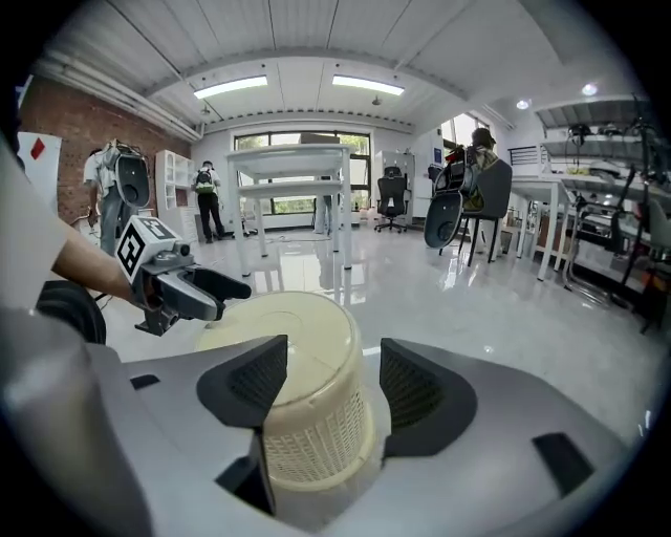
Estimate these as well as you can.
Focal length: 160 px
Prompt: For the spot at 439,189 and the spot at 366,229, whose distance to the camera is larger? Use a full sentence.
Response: Between the spot at 439,189 and the spot at 366,229, the object deeper in the scene is the spot at 366,229.

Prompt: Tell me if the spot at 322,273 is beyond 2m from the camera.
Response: nope

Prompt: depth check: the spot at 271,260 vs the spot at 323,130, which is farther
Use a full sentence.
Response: Of the two, the spot at 271,260 and the spot at 323,130, the farther is the spot at 323,130.

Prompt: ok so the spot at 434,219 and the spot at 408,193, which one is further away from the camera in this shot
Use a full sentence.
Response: Of the spot at 434,219 and the spot at 408,193, the camera is farther from the spot at 408,193.

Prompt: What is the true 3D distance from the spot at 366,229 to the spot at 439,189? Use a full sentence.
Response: The estimated distance from the spot at 439,189 to the spot at 366,229 is 2.28m.

